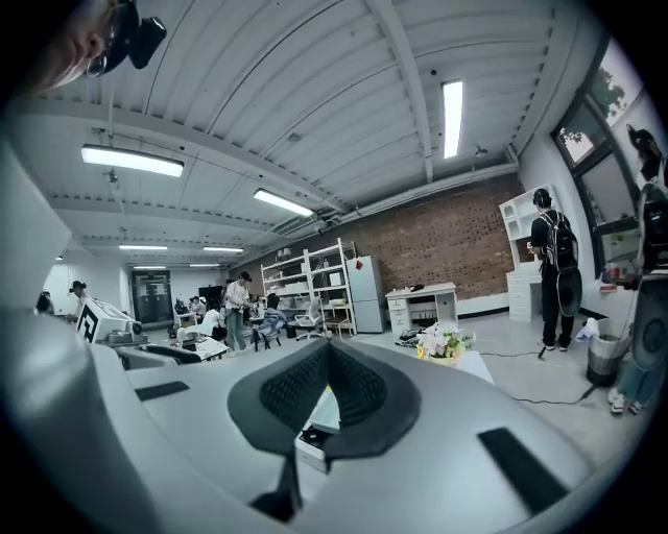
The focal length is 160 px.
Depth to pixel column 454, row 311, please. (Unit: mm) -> approx. 2286 mm
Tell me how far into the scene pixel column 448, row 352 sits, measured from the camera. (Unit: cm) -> approx. 46.2 cm
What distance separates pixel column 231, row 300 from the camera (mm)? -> approx. 2646 mm
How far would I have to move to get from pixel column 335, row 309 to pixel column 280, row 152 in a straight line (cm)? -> approx. 305.6 cm
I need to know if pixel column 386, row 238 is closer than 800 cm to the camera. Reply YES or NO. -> YES
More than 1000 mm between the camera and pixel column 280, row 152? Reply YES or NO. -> YES
